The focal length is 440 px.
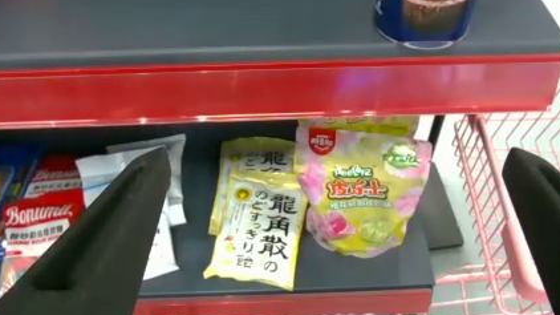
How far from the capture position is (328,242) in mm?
637

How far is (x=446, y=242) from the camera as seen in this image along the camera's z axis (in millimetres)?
1145

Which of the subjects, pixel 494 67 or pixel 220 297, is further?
pixel 220 297

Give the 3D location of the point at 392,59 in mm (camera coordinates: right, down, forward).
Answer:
(75, -66, 292)

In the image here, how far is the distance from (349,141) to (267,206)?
0.195 meters

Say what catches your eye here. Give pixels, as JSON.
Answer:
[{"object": "pink wire cart", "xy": [478, 205]}]

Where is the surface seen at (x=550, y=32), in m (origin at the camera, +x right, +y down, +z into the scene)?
(0.185, -0.085, 0.293)

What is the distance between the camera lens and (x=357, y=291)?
614mm

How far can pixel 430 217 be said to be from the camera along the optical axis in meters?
1.194

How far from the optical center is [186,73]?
299mm

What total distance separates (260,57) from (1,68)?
175 mm

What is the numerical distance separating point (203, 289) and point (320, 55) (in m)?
0.444

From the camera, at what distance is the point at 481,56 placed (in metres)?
0.289

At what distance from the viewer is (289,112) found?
1.017 ft

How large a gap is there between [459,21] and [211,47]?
0.163 meters

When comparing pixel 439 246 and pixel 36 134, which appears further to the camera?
pixel 439 246

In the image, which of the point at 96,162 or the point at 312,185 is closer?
the point at 312,185

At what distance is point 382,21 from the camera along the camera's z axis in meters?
0.294
